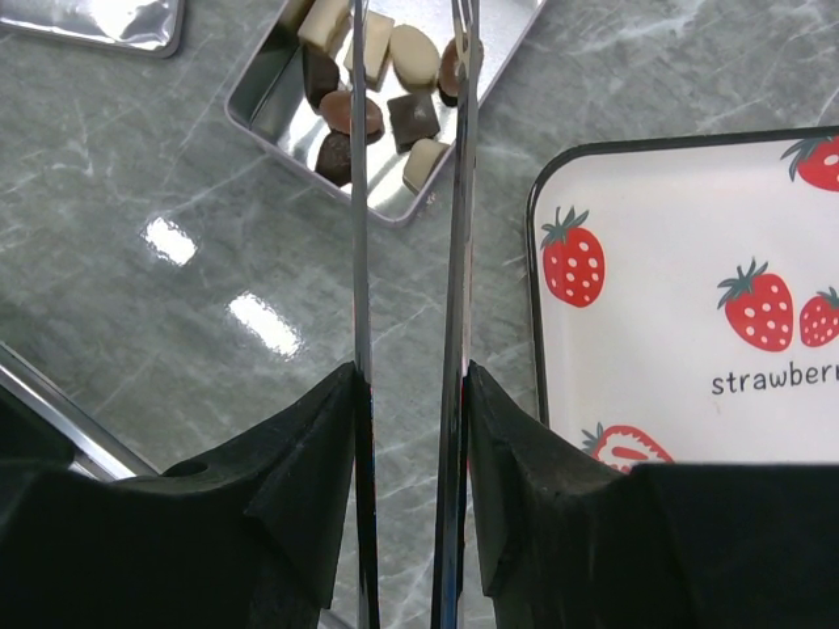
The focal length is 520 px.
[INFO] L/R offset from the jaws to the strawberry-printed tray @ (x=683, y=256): Right 17.1 centimeters.
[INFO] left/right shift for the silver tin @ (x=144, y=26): Left 16.8 centimeters.
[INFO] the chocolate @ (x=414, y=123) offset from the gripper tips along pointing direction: 19.7 centimeters.
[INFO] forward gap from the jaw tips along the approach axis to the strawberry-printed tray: 16.4 centimeters.
